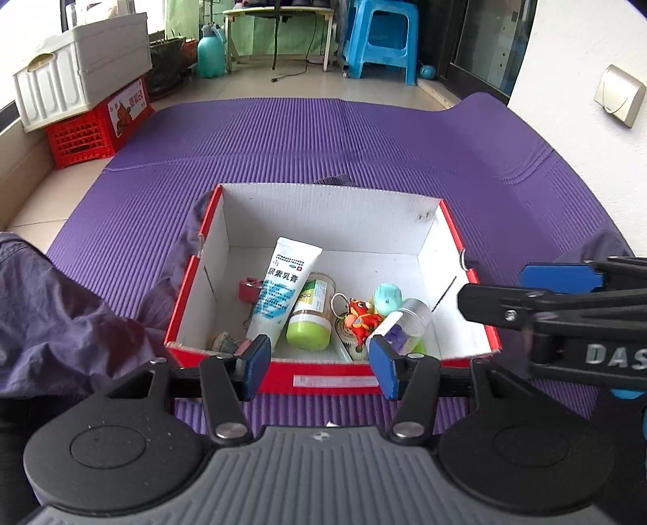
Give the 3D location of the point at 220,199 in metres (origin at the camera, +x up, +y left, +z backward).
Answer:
(0.082, 0.119, -0.342)

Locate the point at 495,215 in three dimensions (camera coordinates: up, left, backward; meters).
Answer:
(0.109, -0.361, -0.546)

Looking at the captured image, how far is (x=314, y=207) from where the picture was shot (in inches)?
14.61

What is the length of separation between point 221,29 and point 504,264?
1441 mm

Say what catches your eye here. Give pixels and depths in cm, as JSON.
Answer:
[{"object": "purple mat", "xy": [324, 141], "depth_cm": 68.1}, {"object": "white cream tube", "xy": [285, 291], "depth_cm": 31.9}, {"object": "teal egg-shaped toy", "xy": [387, 297], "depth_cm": 32.1}, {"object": "green-lidded jar", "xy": [310, 317], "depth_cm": 30.8}, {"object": "red horse keychain", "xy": [360, 319], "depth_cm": 32.1}, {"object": "blue stool", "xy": [380, 45], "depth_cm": 114.1}]

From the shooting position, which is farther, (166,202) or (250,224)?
(166,202)

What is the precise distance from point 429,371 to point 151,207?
547mm

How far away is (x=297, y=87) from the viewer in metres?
1.022

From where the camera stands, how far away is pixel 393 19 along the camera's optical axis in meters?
1.055

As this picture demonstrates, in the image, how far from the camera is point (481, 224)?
52.3 centimetres

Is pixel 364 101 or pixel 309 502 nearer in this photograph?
pixel 309 502

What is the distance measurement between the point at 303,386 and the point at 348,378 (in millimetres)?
48

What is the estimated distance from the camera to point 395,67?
126.4 centimetres

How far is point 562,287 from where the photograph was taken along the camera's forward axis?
0.129 m

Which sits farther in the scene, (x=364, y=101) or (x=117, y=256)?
(x=364, y=101)

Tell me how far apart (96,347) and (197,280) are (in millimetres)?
132

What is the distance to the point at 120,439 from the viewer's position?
0.048m

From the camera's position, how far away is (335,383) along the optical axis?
0.843 ft
